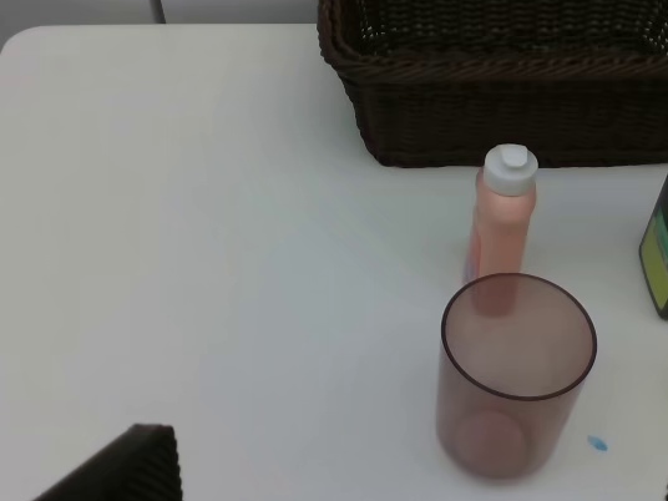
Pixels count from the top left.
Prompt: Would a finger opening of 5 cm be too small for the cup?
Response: yep

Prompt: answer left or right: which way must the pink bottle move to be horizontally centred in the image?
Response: left

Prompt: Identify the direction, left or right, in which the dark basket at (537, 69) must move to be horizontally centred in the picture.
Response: left

